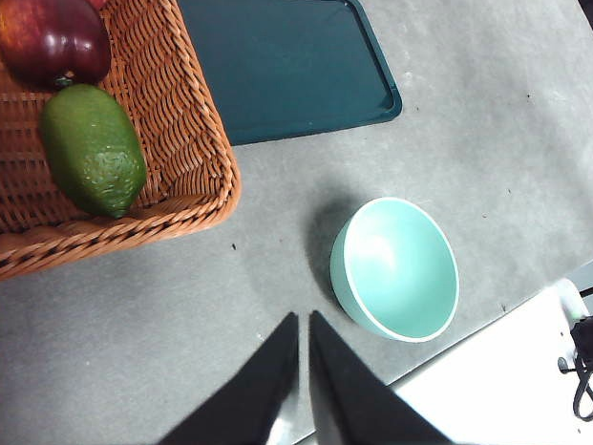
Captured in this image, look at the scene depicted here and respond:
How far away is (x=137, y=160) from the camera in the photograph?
0.28 meters

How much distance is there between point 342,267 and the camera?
1.108ft

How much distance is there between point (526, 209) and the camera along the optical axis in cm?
56.5

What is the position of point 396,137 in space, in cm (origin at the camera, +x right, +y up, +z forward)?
(11.3, 9.5, 48.5)

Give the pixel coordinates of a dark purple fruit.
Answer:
(51, 37)

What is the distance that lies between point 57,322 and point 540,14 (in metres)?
0.89

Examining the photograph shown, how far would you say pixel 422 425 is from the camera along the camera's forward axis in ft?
0.23

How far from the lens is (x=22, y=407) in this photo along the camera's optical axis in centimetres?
25.3

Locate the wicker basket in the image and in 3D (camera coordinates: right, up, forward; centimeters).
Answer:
(188,135), at (-7.6, 6.2, 30.9)

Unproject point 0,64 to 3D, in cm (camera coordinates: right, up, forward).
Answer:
(-20.1, 10.7, 29.7)

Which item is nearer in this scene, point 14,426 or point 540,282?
point 14,426

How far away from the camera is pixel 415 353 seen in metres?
0.41

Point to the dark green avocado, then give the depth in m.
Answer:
[93,150], 0.257 m

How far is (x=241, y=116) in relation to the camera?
15.15 inches

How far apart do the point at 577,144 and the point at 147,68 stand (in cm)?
67.2

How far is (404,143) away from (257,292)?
10.03 inches

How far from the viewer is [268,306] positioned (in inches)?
13.64

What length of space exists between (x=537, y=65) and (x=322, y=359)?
786mm

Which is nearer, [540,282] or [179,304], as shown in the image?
[179,304]

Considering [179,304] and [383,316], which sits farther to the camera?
[383,316]
